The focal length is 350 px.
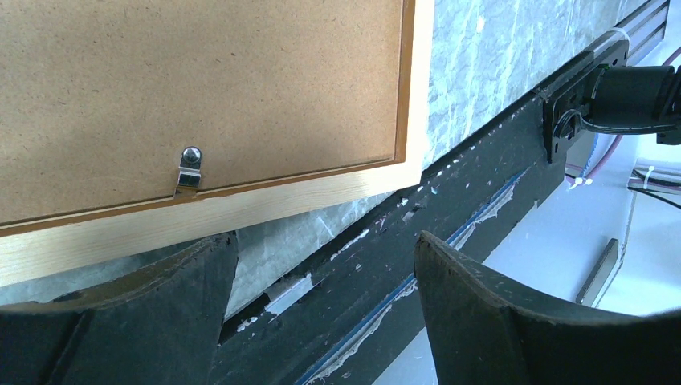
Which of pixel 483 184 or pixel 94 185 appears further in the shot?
pixel 483 184

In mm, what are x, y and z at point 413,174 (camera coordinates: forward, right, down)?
(197, 42, -12)

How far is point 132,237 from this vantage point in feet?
0.38

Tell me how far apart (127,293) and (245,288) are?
95 mm

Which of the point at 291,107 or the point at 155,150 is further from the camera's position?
the point at 291,107

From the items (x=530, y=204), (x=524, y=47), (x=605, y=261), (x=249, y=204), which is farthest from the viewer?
(x=605, y=261)

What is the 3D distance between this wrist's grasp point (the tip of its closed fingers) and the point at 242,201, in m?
0.04

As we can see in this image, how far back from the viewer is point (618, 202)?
60.7 centimetres

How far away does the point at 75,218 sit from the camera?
0.11 meters

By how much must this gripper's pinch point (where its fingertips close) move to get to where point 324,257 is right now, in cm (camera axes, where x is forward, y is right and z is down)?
(4.9, -0.2, 1.9)

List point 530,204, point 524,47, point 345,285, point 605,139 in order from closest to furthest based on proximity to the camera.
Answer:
point 345,285, point 524,47, point 530,204, point 605,139

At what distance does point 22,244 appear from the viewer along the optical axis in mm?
98

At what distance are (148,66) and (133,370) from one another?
9.1 centimetres

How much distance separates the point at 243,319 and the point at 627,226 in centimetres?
85.0

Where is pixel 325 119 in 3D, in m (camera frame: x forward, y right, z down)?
(0.162, -0.006, -0.035)

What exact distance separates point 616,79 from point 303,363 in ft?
1.30

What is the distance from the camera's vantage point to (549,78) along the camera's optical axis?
13.27 inches

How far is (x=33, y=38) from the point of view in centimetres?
9.5

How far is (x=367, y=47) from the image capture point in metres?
0.17

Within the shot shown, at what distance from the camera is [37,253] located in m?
0.10

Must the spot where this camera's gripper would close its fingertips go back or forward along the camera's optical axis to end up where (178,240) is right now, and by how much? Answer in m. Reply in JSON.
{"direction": "back", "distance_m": 0.023}

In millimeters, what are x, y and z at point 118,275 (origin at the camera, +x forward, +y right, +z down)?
(132, -85, 31)

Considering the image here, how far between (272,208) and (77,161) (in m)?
0.07

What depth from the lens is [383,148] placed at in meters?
0.19

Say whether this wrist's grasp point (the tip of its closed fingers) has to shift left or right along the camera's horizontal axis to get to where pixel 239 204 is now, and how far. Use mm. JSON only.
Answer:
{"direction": "left", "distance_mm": 33}

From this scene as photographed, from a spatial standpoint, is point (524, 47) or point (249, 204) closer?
point (249, 204)

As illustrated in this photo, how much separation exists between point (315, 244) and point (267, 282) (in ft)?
0.11
